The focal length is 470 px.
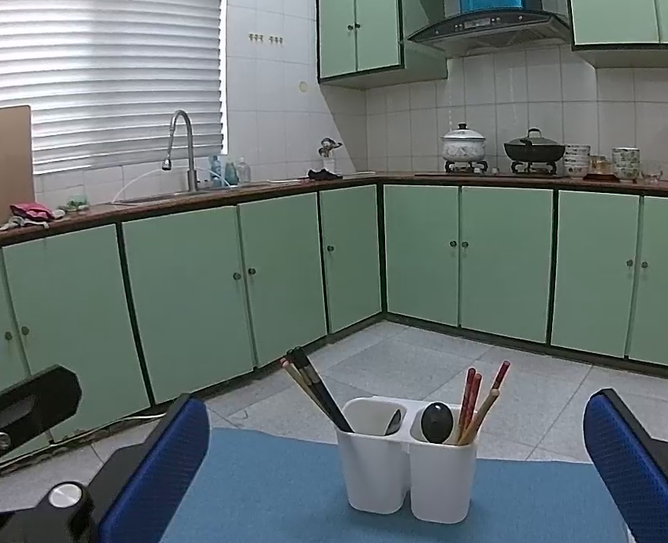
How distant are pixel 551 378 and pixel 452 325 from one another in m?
0.65

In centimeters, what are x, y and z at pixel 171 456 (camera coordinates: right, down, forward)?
(-3.7, 4.1, 9.4)

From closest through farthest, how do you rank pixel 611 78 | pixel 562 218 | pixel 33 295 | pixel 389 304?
pixel 33 295 → pixel 562 218 → pixel 611 78 → pixel 389 304

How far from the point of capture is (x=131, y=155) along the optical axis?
1981 mm

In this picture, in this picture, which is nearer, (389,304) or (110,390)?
(110,390)

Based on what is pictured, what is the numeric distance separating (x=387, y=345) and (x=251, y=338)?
69.4 centimetres

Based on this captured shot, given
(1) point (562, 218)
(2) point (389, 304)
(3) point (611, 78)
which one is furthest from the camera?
(2) point (389, 304)

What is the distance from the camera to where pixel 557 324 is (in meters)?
1.87

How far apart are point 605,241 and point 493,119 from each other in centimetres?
109.3

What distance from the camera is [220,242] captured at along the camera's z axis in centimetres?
176.4

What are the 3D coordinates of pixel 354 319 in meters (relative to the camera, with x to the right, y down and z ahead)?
(0.102, 0.244, 2.391)

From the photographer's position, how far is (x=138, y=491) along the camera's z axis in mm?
79

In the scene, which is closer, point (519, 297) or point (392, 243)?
point (519, 297)

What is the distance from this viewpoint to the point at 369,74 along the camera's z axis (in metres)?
2.48

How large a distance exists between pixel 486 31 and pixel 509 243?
1.01m

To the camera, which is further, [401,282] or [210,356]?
[401,282]

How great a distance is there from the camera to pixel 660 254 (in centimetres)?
147.6

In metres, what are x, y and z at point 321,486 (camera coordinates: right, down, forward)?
(-0.022, 0.273, 0.555)

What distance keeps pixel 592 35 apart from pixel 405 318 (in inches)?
67.82

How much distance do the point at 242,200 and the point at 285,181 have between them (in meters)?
0.62

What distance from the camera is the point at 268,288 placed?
6.415 feet

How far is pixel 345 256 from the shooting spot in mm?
2296

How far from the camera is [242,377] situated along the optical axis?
1.99 metres
